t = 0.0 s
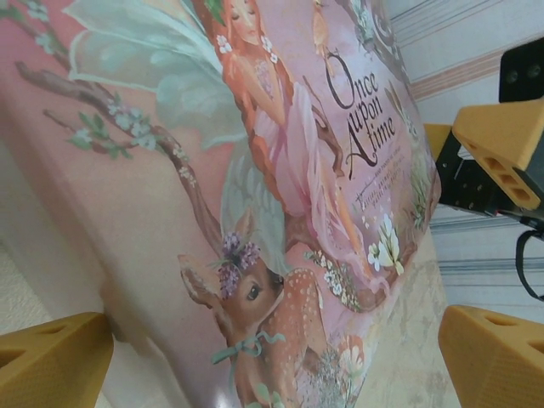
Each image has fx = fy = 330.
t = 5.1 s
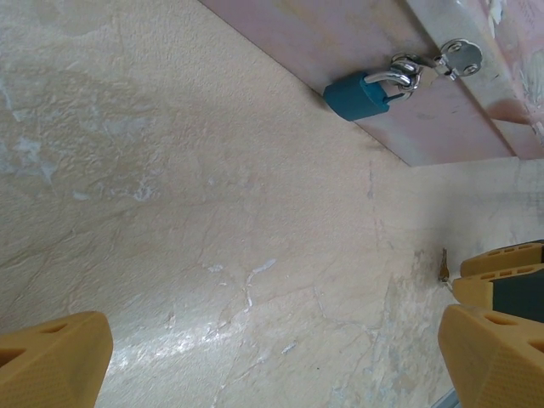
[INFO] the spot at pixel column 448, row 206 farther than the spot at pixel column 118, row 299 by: 0.183m
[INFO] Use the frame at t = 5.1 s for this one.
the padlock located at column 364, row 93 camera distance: 0.154m
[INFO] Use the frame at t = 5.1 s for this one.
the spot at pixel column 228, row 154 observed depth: 0.148m
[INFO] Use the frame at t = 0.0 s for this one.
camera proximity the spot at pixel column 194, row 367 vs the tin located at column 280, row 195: The spot at pixel column 194, row 367
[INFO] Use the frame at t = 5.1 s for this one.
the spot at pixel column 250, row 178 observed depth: 0.156m
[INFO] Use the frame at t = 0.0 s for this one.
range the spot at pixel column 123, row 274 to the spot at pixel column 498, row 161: 0.181m
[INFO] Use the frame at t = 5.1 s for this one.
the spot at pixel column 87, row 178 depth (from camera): 0.112m
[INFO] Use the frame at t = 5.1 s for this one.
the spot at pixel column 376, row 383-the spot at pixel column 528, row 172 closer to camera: The spot at pixel column 376, row 383
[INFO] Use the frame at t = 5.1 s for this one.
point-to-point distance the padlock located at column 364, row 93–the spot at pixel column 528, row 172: 0.475m
